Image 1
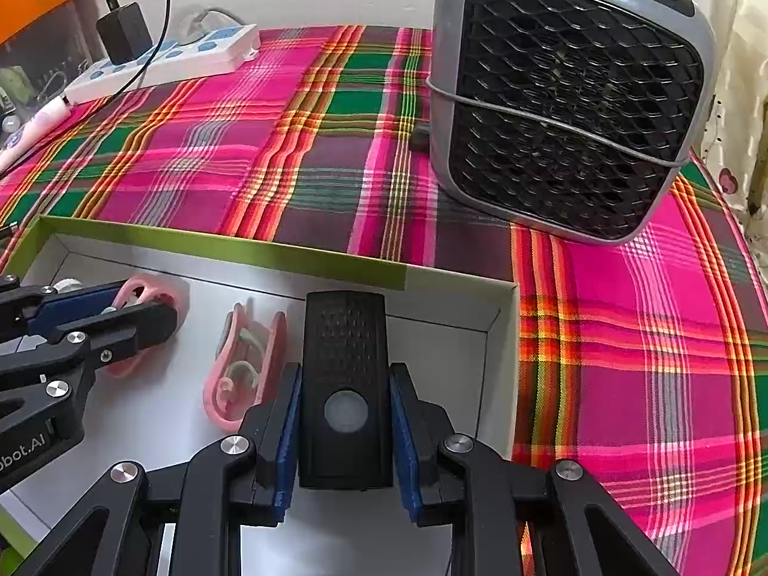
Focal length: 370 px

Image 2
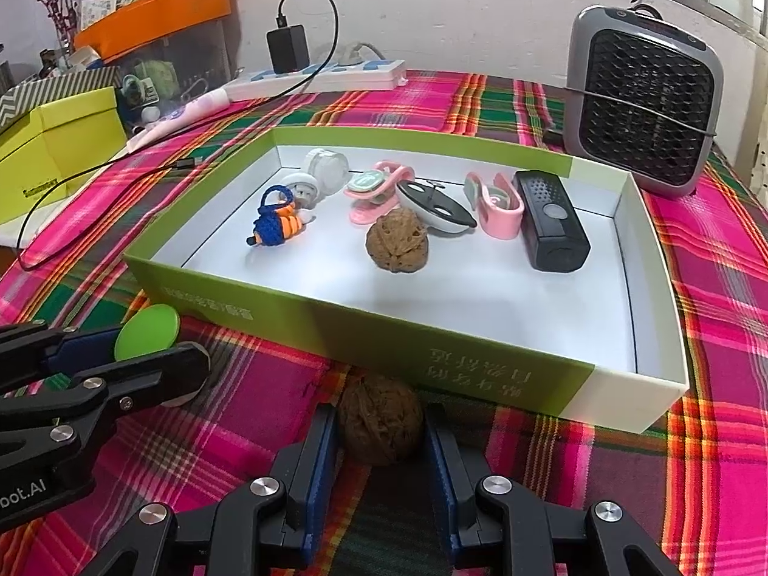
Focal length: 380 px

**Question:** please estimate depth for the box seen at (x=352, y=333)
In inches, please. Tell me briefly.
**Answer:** Approximately 4.9 inches.

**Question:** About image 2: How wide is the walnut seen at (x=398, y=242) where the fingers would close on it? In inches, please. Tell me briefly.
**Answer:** Roughly 1.1 inches.

